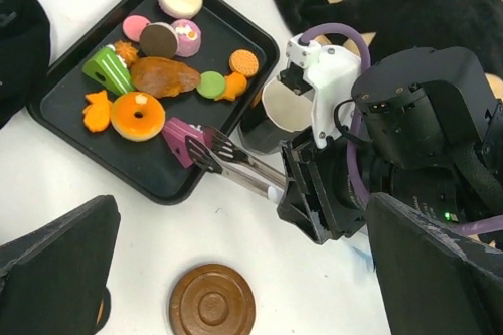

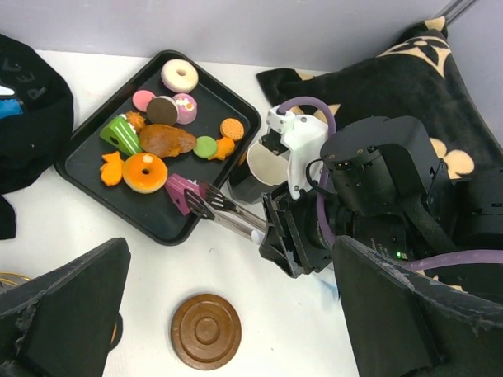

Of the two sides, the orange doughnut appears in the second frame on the left.
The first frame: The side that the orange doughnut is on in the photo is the left.
